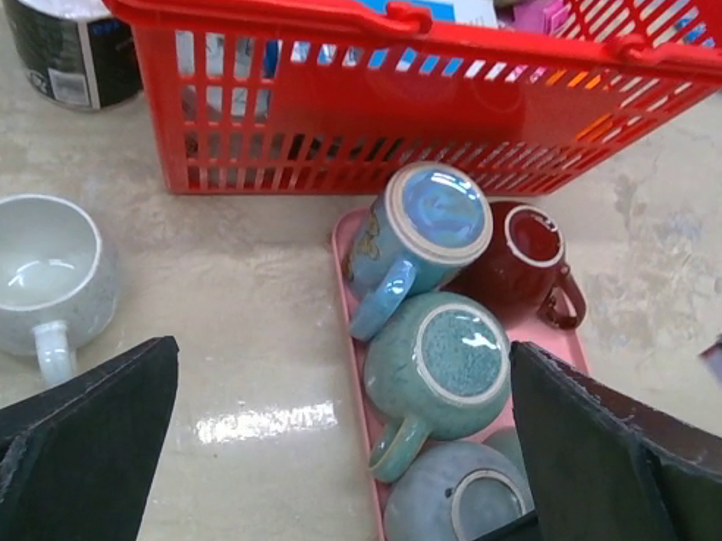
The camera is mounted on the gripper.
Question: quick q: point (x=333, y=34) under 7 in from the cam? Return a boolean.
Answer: False

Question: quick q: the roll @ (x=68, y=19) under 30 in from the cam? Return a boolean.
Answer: True

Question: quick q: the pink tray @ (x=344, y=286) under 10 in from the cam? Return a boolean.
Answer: False

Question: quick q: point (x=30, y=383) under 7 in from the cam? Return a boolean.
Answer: False

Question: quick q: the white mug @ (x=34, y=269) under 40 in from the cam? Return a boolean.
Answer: True

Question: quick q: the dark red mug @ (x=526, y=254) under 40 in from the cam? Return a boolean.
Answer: True

